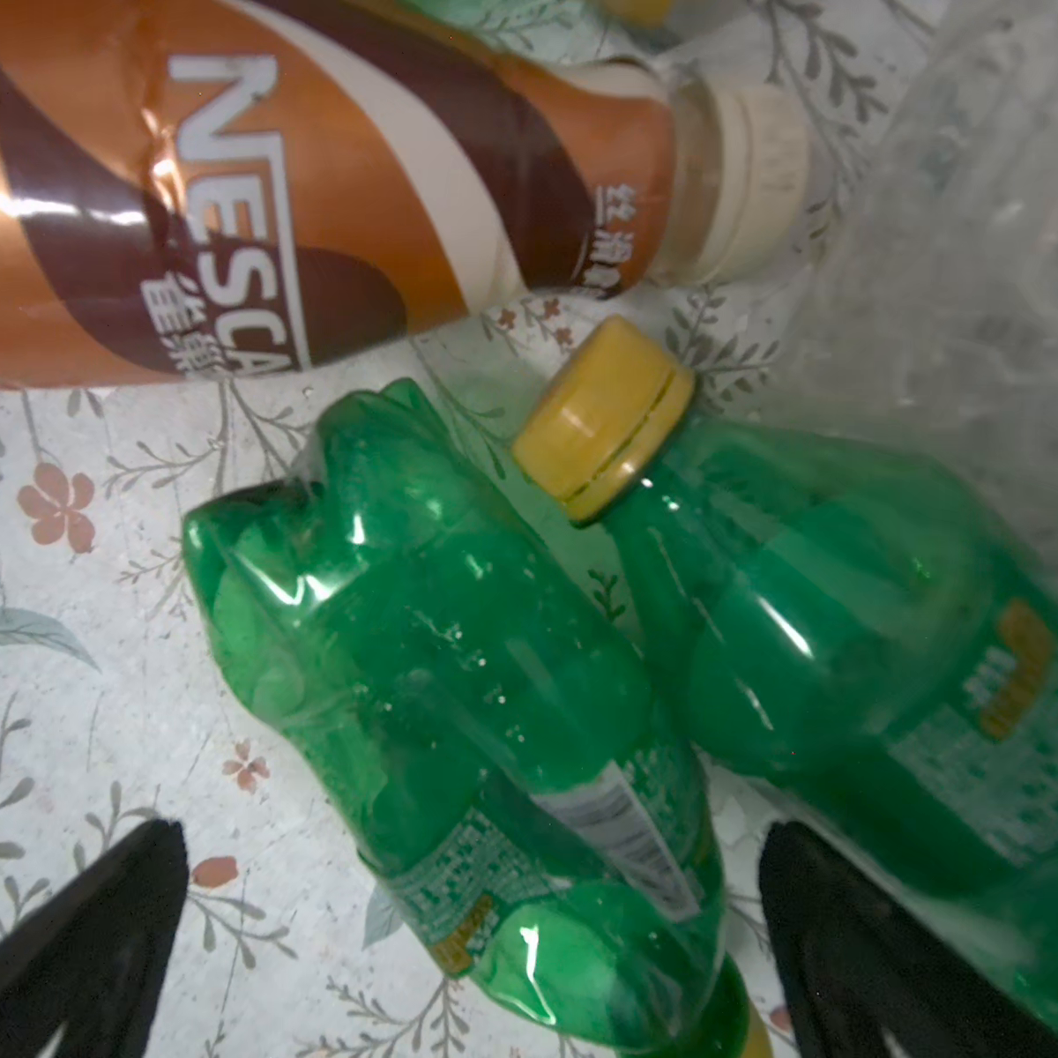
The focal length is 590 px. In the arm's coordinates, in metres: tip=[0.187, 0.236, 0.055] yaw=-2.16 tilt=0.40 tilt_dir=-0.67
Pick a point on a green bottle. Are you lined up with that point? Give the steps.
Green bottle: at (410, 641)
Spot straight below the gripper: (467, 815)
Offset right in the picture ~ -0.009 m
Offset up in the picture ~ 0.033 m
Picture right, in the arm's axes = (cos(yaw), sin(yaw)) = (cos(-2.16), sin(-2.16)) = (-0.556, -0.831)
Picture up, in the arm's axes = (-sin(yaw), cos(yaw)) = (0.831, -0.556)
Move = offset right * picture right + offset up * picture up = -0.009 * (-0.556, -0.831) + 0.033 * (0.831, -0.556) = (0.032, -0.011) m
Goal = tip + move = (0.187, 0.236) + (0.032, -0.011) = (0.219, 0.225) m
Length of the move = sqrt(0.032**2 + (-0.011)**2) = 0.034 m
Lined up (within 0.02 m)? 0.034 >= 0.02, so no
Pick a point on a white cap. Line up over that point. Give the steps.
White cap: at (763, 119)
Spot straight below the gripper: (467, 815)
Offset right in the picture ~ 0.050 m
Offset up in the picture ~ 0.112 m
Picture right, in the arm's axes = (cos(yaw), sin(yaw)) = (cos(-2.16), sin(-2.16)) = (-0.556, -0.831)
Picture up, in the arm's axes = (-sin(yaw), cos(yaw)) = (0.831, -0.556)
Move = offset right * picture right + offset up * picture up = 0.050 * (-0.556, -0.831) + 0.112 * (0.831, -0.556) = (0.065, -0.104) m
Goal = tip + move = (0.187, 0.236) + (0.065, -0.104) = (0.252, 0.132) m
Length of the move = sqrt(0.065**2 + (-0.104)**2) = 0.123 m
Lined up before the move (within 0.02 m)? 0.123 >= 0.02, so no
